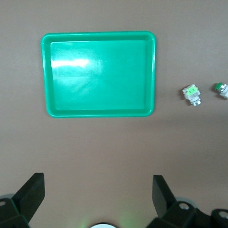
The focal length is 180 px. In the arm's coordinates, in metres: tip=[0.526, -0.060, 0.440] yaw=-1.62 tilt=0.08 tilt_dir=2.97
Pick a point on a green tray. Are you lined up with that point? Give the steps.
Green tray: at (99, 113)
Where the gripper would land: (108, 113)
Error right in the picture ≈ -0.028 m
Error up in the picture ≈ 0.001 m
Picture right, in the arm's axes = (cos(yaw), sin(yaw)) = (cos(-1.62), sin(-1.62)) = (-0.049, -0.999)
Picture up, in the arm's axes = (-sin(yaw), cos(yaw)) = (0.999, -0.049)
Move = error right × picture right + error up × picture up = -0.028 × (-0.049, -0.999) + 0.001 × (0.999, -0.049) = (0.002, 0.028) m
New position = tip + move = (0.526, -0.060) + (0.002, 0.028) = (0.528, -0.032) m
Length of the move = √(0.002² + 0.028²) = 0.028 m
Lined up (within 0.02 m)? 0.028 ≥ 0.02, so no
